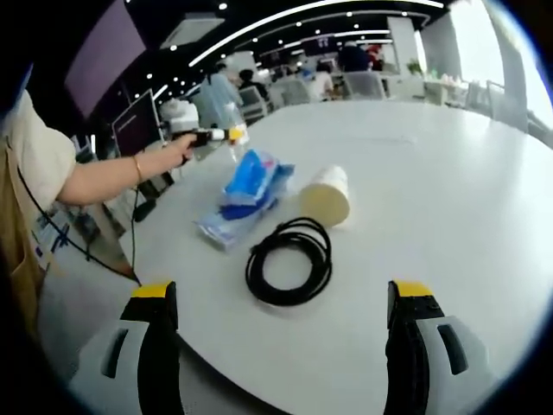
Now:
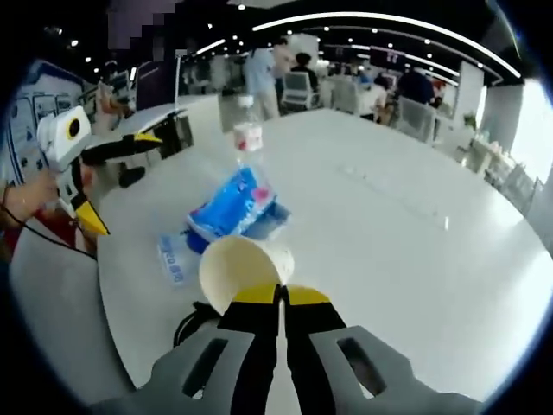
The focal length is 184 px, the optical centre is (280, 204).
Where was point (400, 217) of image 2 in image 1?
[374, 145]
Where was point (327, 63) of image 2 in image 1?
[267, 72]
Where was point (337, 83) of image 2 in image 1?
[283, 85]
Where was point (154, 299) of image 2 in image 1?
[212, 269]
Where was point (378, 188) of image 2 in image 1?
[350, 136]
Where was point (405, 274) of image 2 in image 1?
[396, 171]
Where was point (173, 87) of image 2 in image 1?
[155, 126]
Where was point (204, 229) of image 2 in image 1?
[237, 195]
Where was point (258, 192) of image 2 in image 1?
[265, 163]
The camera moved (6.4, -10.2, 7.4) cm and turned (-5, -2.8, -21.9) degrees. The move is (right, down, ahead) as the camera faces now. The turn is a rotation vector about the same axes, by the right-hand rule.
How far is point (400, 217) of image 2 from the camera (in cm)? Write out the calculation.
Match in image 1: (374, 145)
Lens distortion: too large to triangulate
Estimated depth ≈ 30.1 cm
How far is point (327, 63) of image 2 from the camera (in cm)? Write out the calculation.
Match in image 1: (267, 72)
Lens distortion: too large to triangulate
Estimated depth ≈ 255.9 cm
